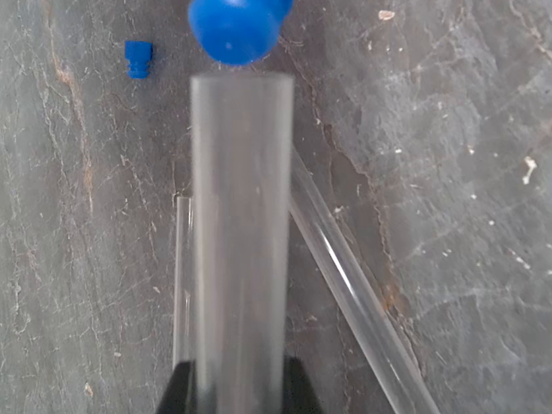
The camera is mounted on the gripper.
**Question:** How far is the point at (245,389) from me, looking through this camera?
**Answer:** around 7.6 centimeters

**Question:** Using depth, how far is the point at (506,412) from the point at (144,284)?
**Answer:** around 18.1 centimeters

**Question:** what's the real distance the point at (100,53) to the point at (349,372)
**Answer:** around 23.1 centimeters

